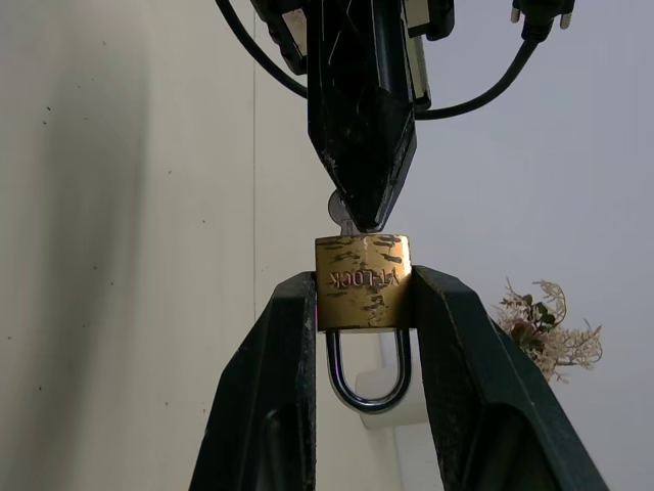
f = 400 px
What's the as-the-crow-flies distance from the spot at pixel (95, 440) to the spot at pixel (313, 280)?
Options: 158 millimeters | 106 millimeters
158 millimeters
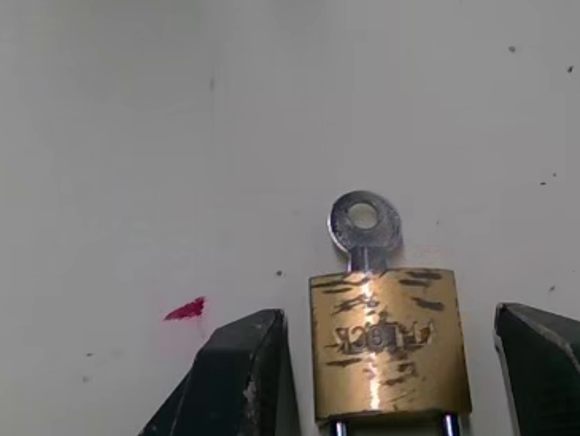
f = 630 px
What's the as-the-crow-flies distance from the spot at pixel (290, 13) to the spot at pixel (150, 284)?
Options: 136 millimeters | 66 millimeters | 32 millimeters | 282 millimeters
66 millimeters
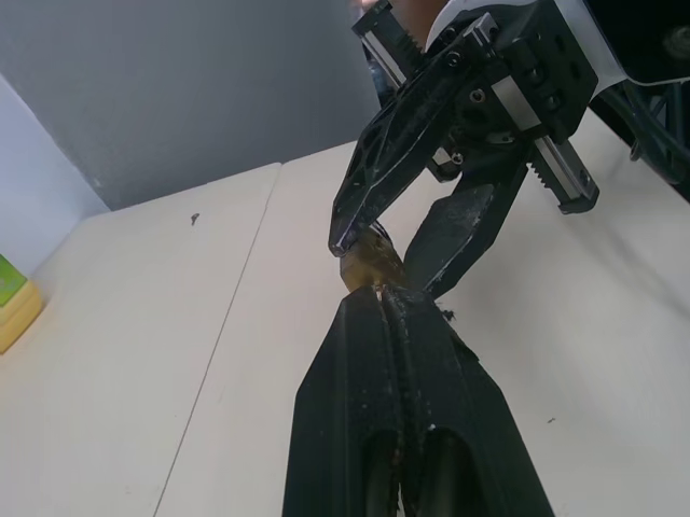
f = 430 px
What's the as-the-crow-flies distance from the spot at pixel (270, 237) to the spot at pixel (256, 252)?
25 millimeters.
